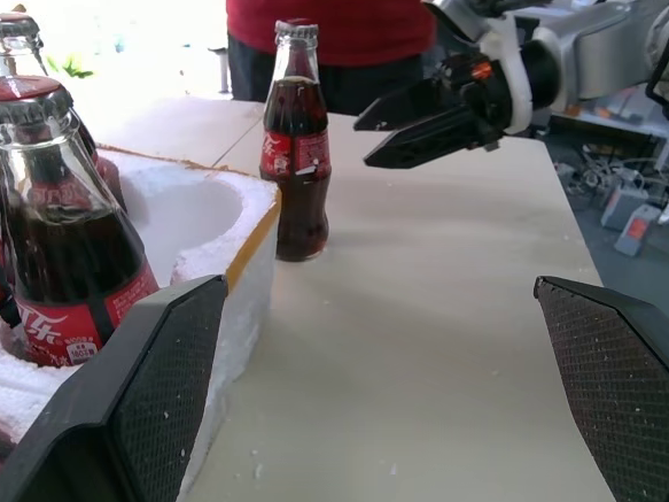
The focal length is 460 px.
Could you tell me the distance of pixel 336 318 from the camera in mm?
323

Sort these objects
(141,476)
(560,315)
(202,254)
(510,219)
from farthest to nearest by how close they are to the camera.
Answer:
(510,219) > (202,254) > (560,315) > (141,476)

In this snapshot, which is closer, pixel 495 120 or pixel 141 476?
pixel 141 476

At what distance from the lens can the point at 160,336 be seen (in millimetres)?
70

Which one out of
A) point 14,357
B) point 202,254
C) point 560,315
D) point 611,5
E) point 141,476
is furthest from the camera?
point 611,5

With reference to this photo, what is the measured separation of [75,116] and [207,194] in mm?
123

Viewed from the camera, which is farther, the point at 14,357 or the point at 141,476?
the point at 14,357

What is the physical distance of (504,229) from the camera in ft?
1.435

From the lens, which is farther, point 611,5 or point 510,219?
point 510,219

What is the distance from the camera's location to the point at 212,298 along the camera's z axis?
0.312 feet

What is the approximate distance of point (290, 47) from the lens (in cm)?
30.5

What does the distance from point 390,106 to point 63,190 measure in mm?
276

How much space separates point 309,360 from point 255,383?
37 mm

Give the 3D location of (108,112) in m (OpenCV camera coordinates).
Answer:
(-0.311, -0.192, 0.627)

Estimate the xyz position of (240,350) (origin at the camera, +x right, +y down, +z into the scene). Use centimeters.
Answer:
(-5.3, 5.6, 25.4)

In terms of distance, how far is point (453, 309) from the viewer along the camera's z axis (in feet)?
1.102

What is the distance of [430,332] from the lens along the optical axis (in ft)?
1.036

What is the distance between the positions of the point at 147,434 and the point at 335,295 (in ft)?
0.919

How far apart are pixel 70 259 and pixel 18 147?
0.131ft

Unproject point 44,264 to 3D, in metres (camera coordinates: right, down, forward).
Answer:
(-0.102, 0.005, 0.160)

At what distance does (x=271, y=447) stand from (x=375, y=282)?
15.8 cm

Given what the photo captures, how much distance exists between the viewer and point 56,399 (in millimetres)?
60

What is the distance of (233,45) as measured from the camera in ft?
2.753
